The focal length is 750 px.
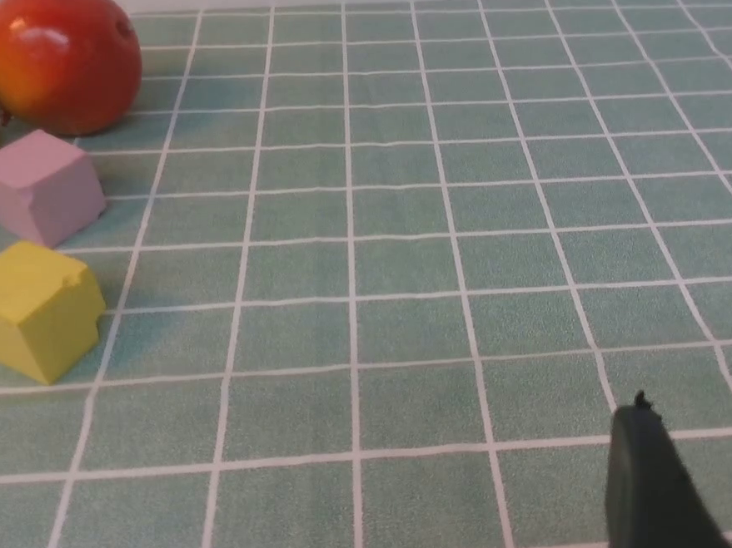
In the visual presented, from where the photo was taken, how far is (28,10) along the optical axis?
1.226 feet

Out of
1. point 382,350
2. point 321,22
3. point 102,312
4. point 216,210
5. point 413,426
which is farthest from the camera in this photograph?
point 321,22

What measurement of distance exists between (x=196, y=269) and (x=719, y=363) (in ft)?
0.730

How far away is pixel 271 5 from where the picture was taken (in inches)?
21.57

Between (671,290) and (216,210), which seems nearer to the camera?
(671,290)

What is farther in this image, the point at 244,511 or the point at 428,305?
the point at 428,305

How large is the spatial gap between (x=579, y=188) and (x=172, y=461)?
0.760 ft

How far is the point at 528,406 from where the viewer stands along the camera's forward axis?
27.6 centimetres

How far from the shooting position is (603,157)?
0.395 metres

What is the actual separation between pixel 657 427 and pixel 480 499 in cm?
15.8

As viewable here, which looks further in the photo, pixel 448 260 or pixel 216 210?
pixel 216 210

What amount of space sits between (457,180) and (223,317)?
5.58 inches

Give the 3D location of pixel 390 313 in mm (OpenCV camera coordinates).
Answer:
(10, 17, 315)

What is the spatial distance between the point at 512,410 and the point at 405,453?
0.144ft

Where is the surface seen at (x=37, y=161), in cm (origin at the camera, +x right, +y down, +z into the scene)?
(-14.3, -4.9, 34.4)

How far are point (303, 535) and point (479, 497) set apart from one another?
0.058 meters

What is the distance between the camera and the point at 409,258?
34.1 centimetres

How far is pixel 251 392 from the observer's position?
0.288m

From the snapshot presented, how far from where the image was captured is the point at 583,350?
11.59 inches

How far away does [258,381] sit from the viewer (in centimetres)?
29.2

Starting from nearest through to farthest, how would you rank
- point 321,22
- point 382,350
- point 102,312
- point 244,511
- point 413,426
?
point 244,511
point 413,426
point 382,350
point 102,312
point 321,22

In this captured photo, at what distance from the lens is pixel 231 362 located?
0.981 feet

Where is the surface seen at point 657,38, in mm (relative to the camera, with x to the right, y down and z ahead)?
(195, -158, 496)
